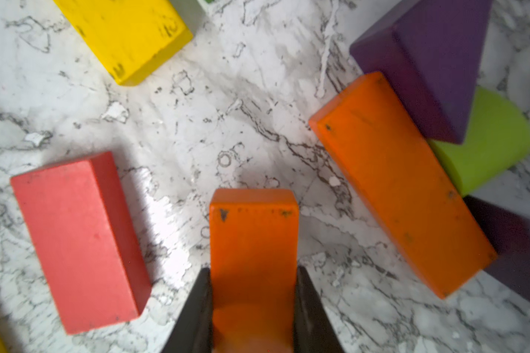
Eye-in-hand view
Give the fingertip-relative position of the lime green stub, gripper frame. (in inches)
right 3.3 inches; up 1.9 inches; forward 0.8 inches
Left/right offset of the red bar with respect to the end effector, in inches?
left 2.5 inches
camera view, up or down, to get the fingers pointed at the red bar
up
How far away does the short orange block sit from the point where this was shot, in inches?
roughly 3.1 inches
how far left right up down to get on the short orange block
(in inches)
left 0.0 inches; up 1.1 inches
